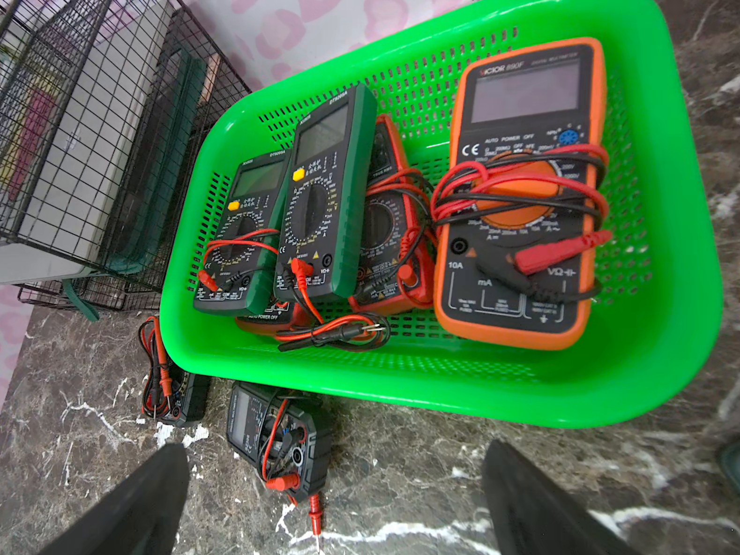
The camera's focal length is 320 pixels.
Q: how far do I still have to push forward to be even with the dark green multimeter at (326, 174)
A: Approximately 0.203 m.
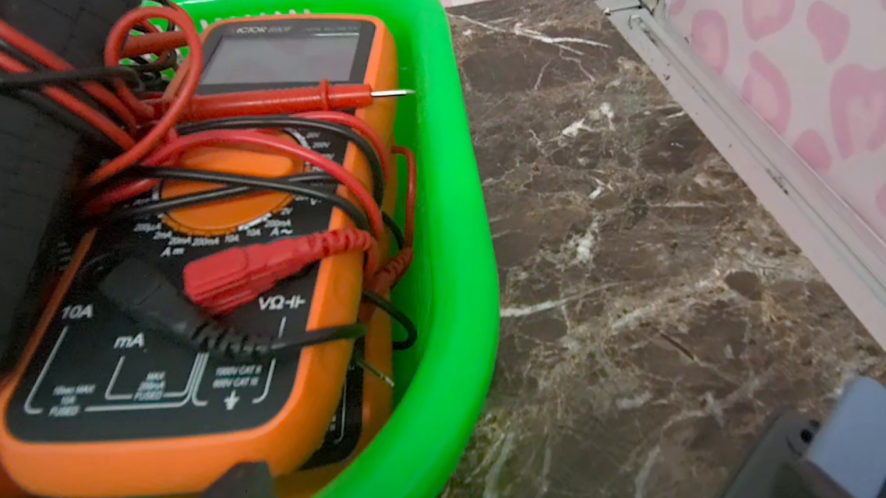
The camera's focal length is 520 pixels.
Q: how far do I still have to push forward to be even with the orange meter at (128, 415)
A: Approximately 0.021 m.
